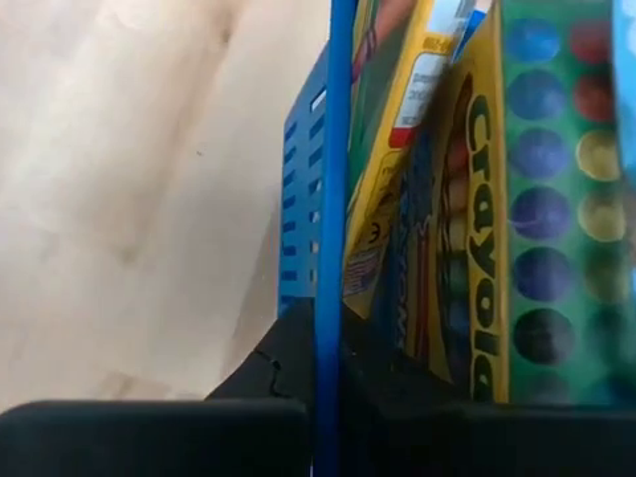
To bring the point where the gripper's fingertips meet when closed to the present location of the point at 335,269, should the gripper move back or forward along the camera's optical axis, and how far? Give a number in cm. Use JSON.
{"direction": "back", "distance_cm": 3.0}

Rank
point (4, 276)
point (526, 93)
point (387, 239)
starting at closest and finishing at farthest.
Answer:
1. point (526, 93)
2. point (387, 239)
3. point (4, 276)

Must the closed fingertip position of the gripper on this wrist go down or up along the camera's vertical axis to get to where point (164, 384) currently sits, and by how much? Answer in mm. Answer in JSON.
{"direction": "down", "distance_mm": 33}

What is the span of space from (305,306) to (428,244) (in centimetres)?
3.2

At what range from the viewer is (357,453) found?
7.0 cm

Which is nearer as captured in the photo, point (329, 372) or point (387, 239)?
point (329, 372)

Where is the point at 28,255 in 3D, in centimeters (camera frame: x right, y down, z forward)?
(-9.0, 0.5, 12.5)

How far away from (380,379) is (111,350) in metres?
0.109

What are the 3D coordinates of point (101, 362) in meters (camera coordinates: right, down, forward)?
(-0.072, 0.041, 0.136)

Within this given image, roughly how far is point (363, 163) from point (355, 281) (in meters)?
0.031

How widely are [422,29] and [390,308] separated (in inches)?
2.16

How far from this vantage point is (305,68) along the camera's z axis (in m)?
0.213

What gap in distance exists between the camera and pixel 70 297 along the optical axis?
0.432 feet

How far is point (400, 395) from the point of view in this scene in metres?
0.061

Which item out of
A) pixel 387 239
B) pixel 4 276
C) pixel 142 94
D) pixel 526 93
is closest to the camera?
pixel 526 93

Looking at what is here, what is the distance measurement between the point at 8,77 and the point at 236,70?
8.8 cm

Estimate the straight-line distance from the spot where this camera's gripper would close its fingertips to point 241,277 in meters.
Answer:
0.074

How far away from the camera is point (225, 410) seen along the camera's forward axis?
0.116 feet

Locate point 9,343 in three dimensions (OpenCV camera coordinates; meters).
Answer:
(-0.092, 0.031, 0.119)

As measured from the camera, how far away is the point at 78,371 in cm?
13.1

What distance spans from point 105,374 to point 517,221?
5.23 inches

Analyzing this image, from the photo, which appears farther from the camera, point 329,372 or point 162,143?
point 162,143

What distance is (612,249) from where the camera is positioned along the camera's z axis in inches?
2.21

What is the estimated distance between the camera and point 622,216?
0.057 m

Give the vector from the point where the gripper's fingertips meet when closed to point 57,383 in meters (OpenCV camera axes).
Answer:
(-0.082, 0.026, 0.017)

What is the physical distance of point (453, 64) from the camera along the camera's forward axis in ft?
0.248

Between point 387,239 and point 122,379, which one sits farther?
point 122,379
